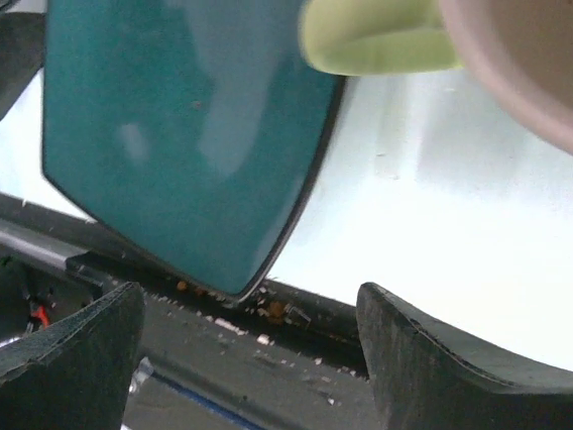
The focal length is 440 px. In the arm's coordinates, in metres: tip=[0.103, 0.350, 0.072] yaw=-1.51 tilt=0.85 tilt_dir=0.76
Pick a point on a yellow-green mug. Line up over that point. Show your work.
Yellow-green mug: pixel (364, 35)
Going straight down, the gripper lands at: (335, 249)
Offset right in the image ~ 0.040 m
Offset up in the image ~ 0.077 m
Image right, in the arm's axes = (cos(yaw), sin(yaw)) = (cos(-1.51), sin(-1.51)) = (0.061, -0.998)
Image up, in the arm's axes = (-sin(yaw), cos(yaw)) = (0.998, 0.061)
Move = offset right * image right + offset up * image up = 0.040 * (0.061, -0.998) + 0.077 * (0.998, 0.061) = (0.079, -0.035) m
Target = tip + move = (0.103, 0.350) + (0.079, -0.035) = (0.182, 0.315) m
Length of the move = sqrt(0.079**2 + (-0.035)**2) = 0.086 m
Already lined up (within 0.02 m)? 0.086 >= 0.02, so no
